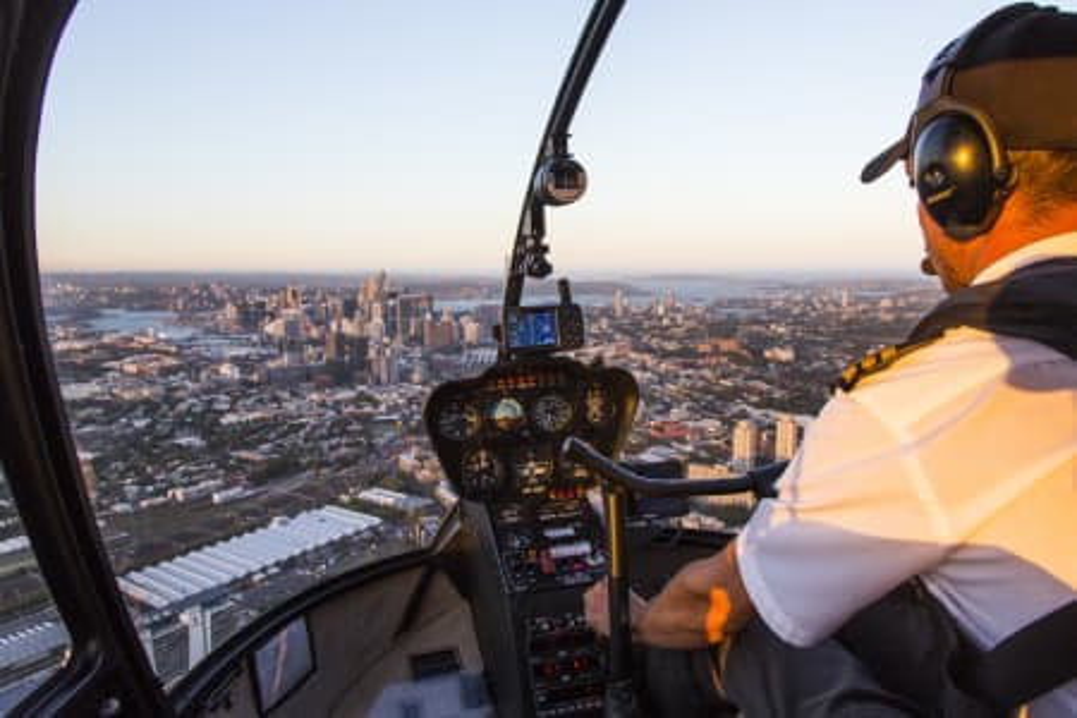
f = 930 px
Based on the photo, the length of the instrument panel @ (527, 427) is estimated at 0.4 m.
